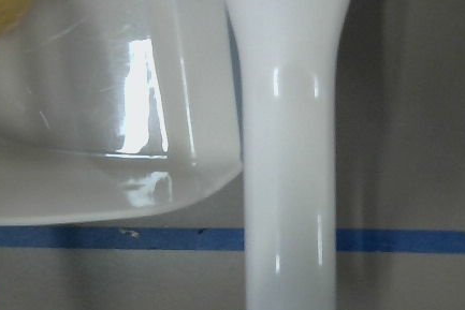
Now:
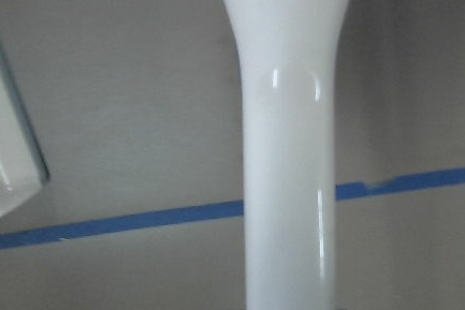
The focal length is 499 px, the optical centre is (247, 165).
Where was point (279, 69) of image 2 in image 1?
moved
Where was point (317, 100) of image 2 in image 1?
moved
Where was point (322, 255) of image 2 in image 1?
moved
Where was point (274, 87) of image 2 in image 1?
moved
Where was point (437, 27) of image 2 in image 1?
out of view
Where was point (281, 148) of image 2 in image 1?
moved
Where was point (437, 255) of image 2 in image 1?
out of view
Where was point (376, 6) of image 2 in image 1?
out of view
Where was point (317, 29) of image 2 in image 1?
moved
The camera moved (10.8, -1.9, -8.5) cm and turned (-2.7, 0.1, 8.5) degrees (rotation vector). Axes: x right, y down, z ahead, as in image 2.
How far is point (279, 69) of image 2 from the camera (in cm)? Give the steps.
Same point in image 1: it moved, so can't triangulate
Estimated depth ≈ 12.6 cm
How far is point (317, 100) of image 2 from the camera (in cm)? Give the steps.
Same point in image 1: it moved, so can't triangulate
Estimated depth ≈ 12.7 cm
